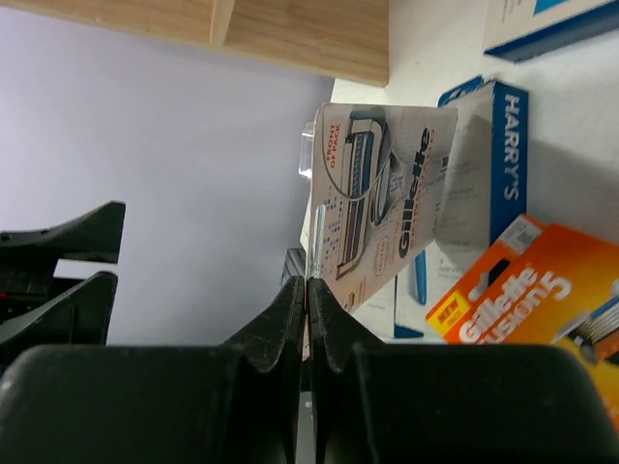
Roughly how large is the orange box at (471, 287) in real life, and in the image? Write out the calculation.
True size ≈ 9.6 cm
Opposite edges: (433, 328), (534, 220)
Size in the image = √((534 - 433)² + (328 - 220)²) = 148 px
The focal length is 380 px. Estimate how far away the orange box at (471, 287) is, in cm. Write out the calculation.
Depth = focal length × true size / size in the image = 380 × 9.6 / 148 = 24.6 cm
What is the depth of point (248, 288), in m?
0.806
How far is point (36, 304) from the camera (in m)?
0.320
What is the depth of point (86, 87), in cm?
56.8
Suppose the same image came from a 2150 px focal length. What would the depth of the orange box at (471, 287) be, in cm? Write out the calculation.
Depth = focal length × true size / size in the image = 2150 × 9.6 / 148 = 139.5 cm
